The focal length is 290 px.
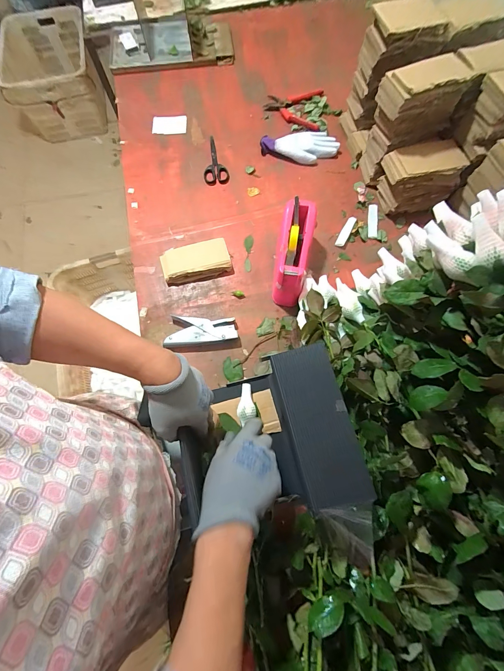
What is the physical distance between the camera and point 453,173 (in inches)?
24.99

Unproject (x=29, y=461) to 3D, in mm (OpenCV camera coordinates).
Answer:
(-154, 87, 203)

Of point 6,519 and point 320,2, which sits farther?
point 320,2

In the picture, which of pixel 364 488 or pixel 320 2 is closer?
pixel 364 488

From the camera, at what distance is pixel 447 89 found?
22.22 inches

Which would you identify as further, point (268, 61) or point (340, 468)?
point (268, 61)

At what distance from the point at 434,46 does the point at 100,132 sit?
185.4 centimetres

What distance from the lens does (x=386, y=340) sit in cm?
49.4

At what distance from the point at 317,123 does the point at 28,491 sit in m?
0.993

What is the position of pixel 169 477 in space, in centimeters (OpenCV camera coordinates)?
(-11.5, 19.8, 40.9)

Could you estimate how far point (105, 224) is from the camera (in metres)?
1.706

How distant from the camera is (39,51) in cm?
180.1

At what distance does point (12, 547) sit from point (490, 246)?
487 millimetres

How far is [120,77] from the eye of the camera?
872mm

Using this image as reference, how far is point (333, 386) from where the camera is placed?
40.6 centimetres

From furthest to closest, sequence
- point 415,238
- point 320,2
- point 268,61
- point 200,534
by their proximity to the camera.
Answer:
point 320,2 → point 268,61 → point 415,238 → point 200,534

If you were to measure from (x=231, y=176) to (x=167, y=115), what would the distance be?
0.924 ft

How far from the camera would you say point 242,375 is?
1.982 feet

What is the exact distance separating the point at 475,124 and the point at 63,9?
2.122 meters

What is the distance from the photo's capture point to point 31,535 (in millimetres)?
172

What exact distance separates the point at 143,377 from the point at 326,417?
0.807ft

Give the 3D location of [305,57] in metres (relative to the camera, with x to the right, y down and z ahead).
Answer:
(0.184, -0.960, 1.011)

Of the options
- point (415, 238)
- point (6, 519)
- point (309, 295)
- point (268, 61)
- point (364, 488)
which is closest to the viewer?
point (6, 519)
